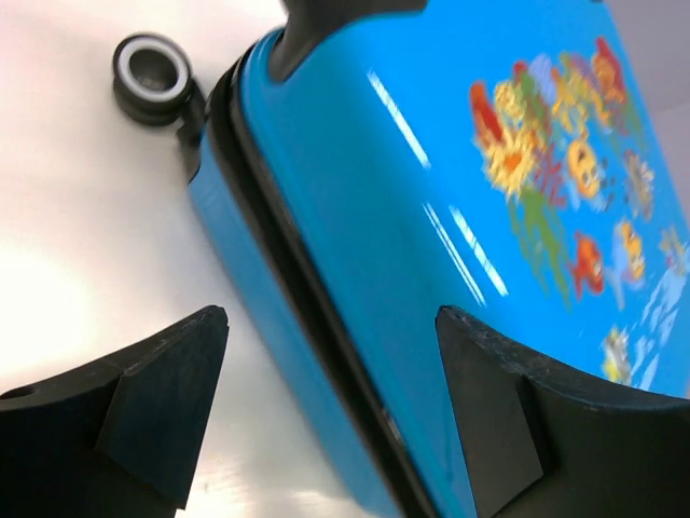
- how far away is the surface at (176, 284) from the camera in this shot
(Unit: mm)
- ~333 millimeters.
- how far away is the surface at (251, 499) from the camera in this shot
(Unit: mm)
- ~342 millimeters.
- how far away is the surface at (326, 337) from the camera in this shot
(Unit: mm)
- ~237 millimeters.
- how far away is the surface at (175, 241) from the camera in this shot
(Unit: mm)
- ~338 millimeters.
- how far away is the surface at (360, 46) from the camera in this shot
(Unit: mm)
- ~175 millimeters.
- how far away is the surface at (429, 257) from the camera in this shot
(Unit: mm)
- ~185 millimeters.
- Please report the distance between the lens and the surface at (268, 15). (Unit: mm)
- ~430 millimeters.
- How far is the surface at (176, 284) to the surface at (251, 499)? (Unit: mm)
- ~185 millimeters.
